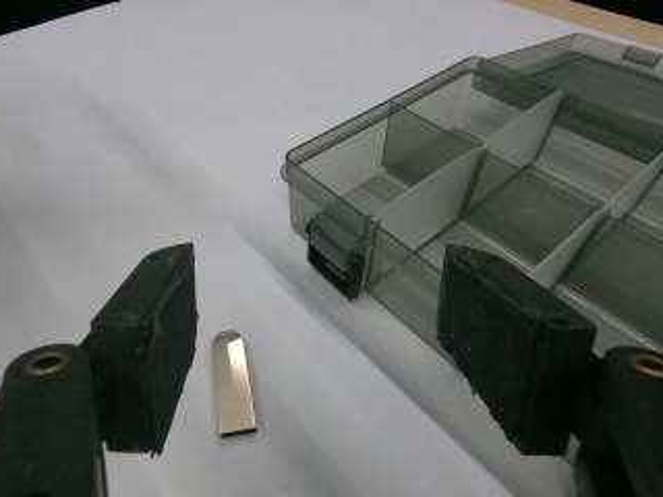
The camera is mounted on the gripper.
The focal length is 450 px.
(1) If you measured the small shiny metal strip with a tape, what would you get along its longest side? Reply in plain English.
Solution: The object referred to as the small shiny metal strip is roughly 3.6 cm long.
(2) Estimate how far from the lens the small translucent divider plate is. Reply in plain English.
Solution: The small translucent divider plate appears at a camera distance of 23.0 cm.
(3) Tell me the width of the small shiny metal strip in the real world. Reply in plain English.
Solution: The real width of the small shiny metal strip is roughly 1.3 cm.
